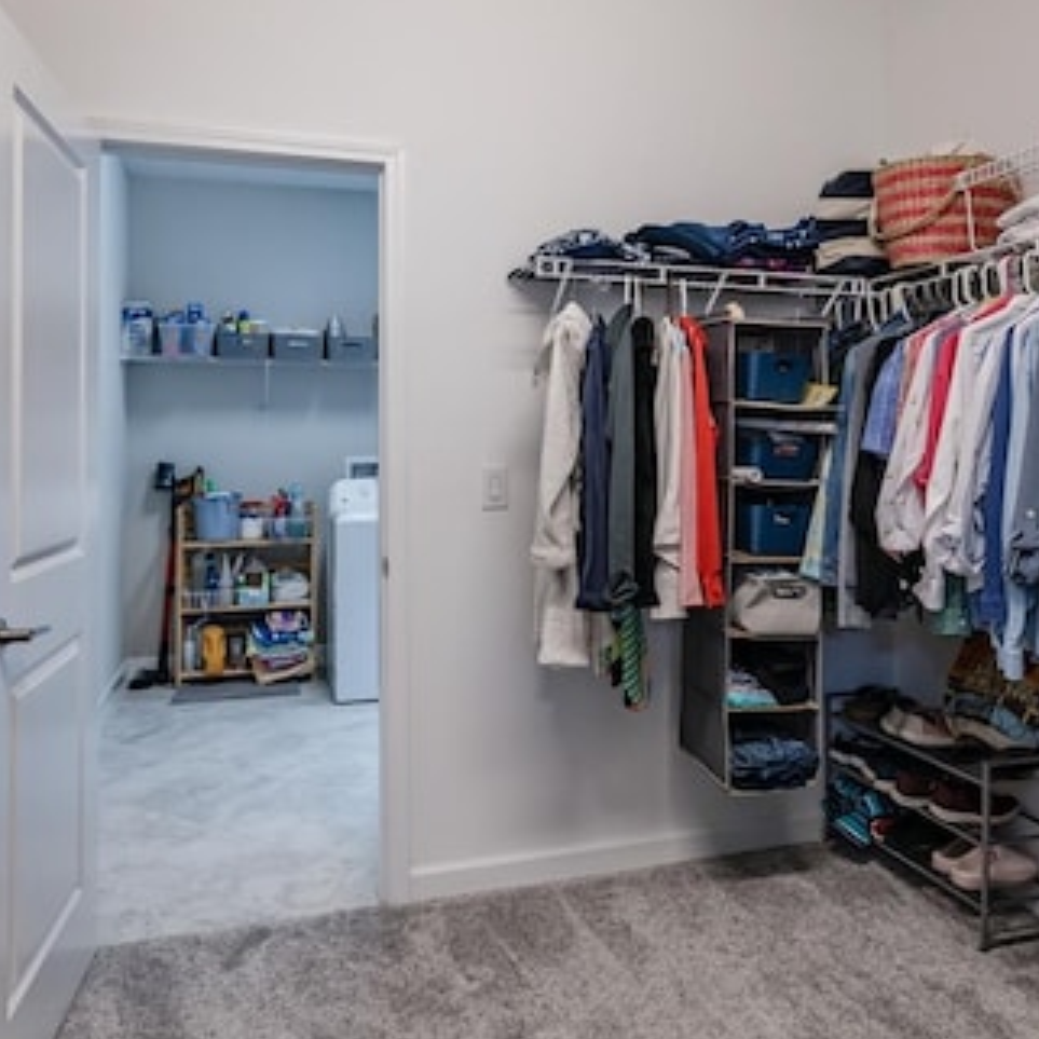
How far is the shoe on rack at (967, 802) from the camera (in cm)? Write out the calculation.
Endpoints: (928, 798), (1018, 812)
Physical size ~ 24.3 cm
Size in the image = sqrt((1018 - 928)**2 + (812 - 798)**2) = 91 px
Focal length ~ 900 px
Distance from the camera = focal length * physical size / size in the image = 900 * 24.3 / 91 = 240.3 cm
